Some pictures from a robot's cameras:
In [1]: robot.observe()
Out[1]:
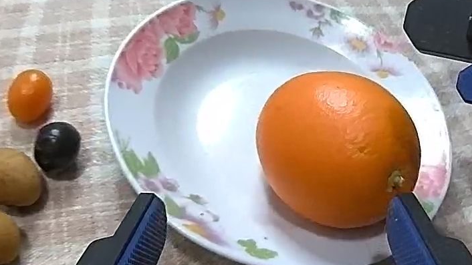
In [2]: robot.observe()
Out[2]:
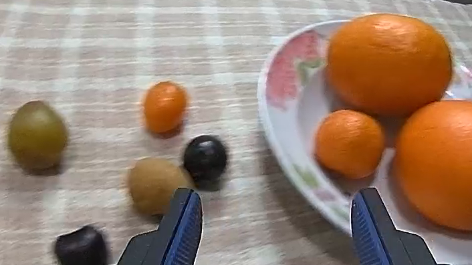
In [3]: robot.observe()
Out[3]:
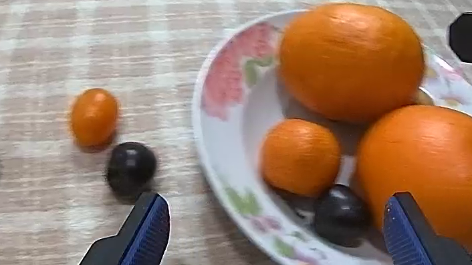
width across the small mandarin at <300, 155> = 1.4 in
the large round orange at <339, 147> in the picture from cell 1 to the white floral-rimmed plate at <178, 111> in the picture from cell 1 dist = 3.8 in
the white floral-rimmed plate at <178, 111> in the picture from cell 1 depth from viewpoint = 8.1 in
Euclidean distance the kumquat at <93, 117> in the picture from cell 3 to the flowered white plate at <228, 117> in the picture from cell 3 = 2.5 in
